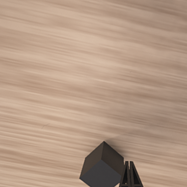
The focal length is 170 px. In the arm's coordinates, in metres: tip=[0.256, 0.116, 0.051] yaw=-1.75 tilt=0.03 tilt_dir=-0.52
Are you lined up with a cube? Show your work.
Cube: at (102, 167)
Spot straight below the gripper: (125, 128)
Error right in the picture ≈ -0.024 m
Error up in the picture ≈ -0.026 m
Picture right, in the arm's axes = (cos(yaw), sin(yaw)) = (cos(-1.75), sin(-1.75)) = (-0.178, -0.984)
Picture up, in the arm's axes = (-sin(yaw), cos(yaw)) = (0.984, -0.178)
Move = error right × picture right + error up × picture up = -0.024 × (-0.178, -0.984) + (-0.026) × (0.984, -0.178) = (-0.021, 0.028) m
Goal = tip + move = (0.256, 0.116) + (-0.021, 0.028) = (0.235, 0.144) m
Distance to move = √((-0.021)² + 0.028²) = 0.035 m
Lined up (within 0.02 m)? 0.035 ≥ 0.02, so no
